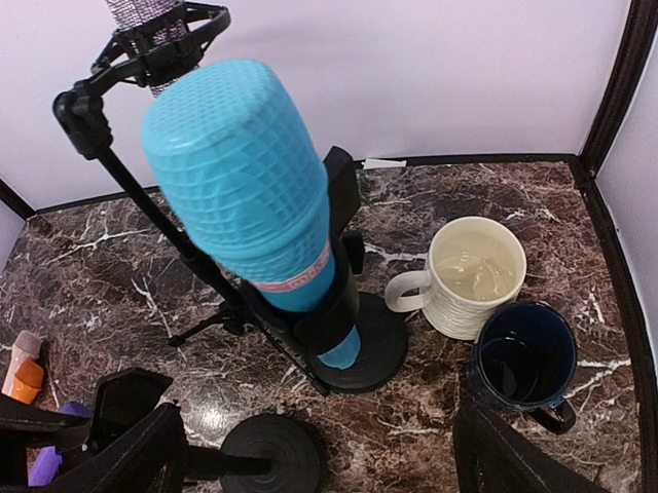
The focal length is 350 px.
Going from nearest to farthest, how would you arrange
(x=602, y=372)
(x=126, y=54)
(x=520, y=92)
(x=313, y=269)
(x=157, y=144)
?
(x=157, y=144), (x=313, y=269), (x=126, y=54), (x=602, y=372), (x=520, y=92)

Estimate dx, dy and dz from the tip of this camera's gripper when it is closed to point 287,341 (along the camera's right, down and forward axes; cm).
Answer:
(-1.4, -1.1, 5.5)

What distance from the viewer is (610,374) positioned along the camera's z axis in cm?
26.9

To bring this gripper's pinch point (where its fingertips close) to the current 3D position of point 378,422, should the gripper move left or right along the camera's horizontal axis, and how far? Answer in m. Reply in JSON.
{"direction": "right", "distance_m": 0.057}

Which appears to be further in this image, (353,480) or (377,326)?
(377,326)

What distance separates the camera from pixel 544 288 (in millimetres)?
340

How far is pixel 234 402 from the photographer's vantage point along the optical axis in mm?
348

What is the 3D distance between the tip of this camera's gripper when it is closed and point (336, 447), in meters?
0.26

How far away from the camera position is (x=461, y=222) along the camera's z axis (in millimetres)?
313

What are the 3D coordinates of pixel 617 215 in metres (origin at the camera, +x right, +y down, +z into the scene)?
(0.444, -0.048, 0.393)

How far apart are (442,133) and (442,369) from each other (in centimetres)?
31.4

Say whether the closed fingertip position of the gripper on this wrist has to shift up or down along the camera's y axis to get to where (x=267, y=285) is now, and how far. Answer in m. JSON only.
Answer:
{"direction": "up", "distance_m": 0.039}

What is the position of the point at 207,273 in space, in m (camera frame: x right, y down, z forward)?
(-0.094, 0.022, 0.283)

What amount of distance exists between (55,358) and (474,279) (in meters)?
0.60

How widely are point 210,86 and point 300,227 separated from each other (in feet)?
0.14

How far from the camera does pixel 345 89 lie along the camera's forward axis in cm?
41.1

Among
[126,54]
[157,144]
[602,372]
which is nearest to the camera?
[157,144]

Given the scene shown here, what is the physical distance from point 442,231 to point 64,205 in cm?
74.4

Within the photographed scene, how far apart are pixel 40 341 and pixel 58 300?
0.08 meters

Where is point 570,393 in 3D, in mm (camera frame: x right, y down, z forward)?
(255, 149, 274)

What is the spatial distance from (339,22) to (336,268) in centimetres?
31.9

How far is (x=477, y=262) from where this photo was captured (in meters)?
0.36

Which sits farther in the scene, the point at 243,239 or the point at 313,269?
the point at 313,269

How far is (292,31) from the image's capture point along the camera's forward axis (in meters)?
0.35

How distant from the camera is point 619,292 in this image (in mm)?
318

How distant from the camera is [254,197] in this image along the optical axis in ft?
0.26

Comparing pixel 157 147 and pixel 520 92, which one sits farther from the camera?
pixel 520 92
